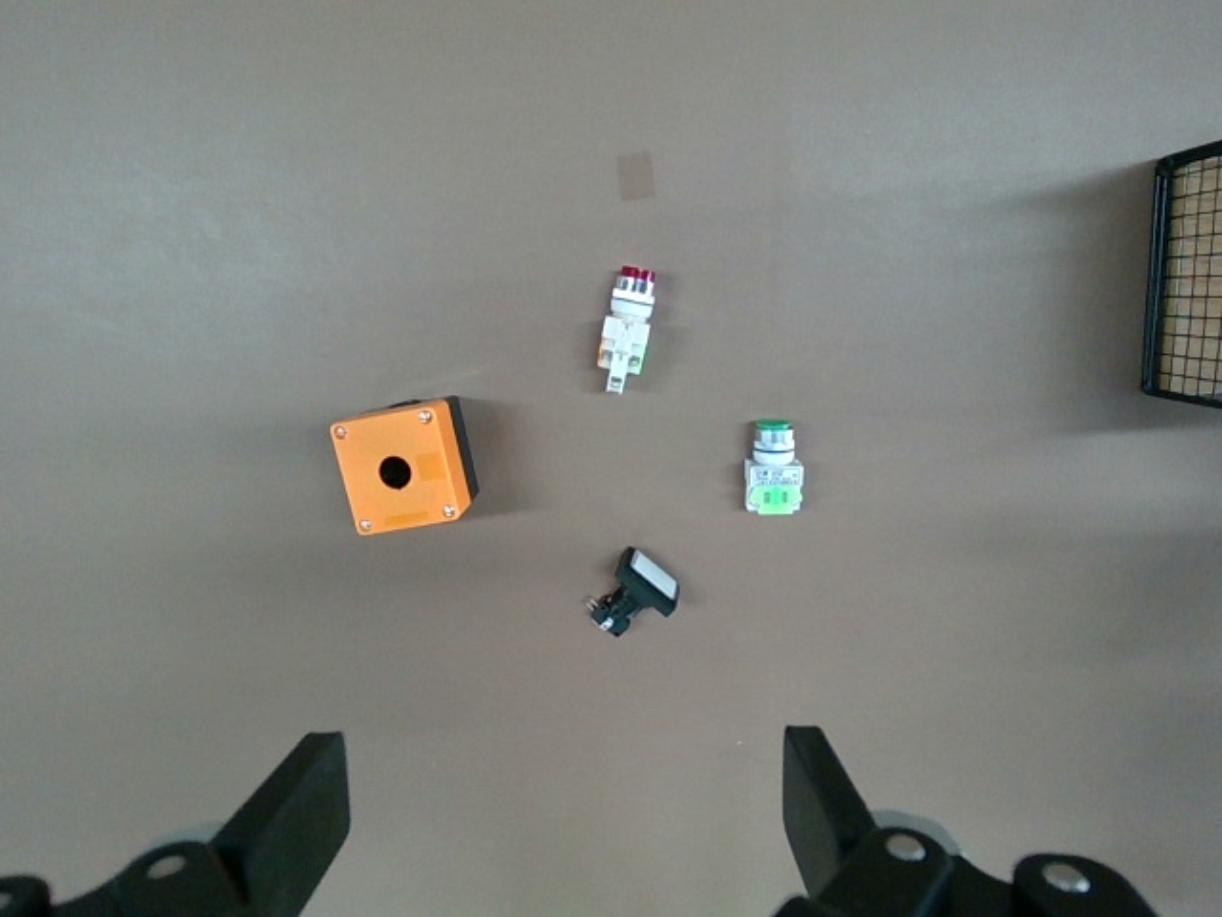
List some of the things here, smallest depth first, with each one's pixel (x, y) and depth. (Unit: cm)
1. orange square box: [403, 465], 49.7 cm
2. black wire basket: [1182, 362], 50.3 cm

